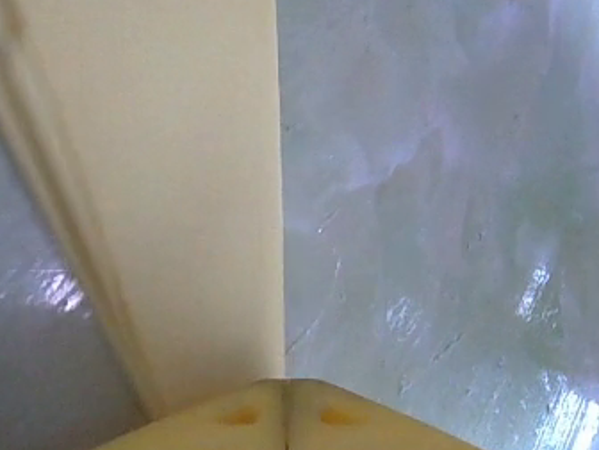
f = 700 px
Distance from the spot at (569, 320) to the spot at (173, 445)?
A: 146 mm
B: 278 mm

A

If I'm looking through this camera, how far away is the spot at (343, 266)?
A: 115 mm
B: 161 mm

A

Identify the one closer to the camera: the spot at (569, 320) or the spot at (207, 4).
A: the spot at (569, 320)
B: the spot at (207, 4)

B

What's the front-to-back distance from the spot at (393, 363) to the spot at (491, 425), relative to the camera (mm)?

34 mm

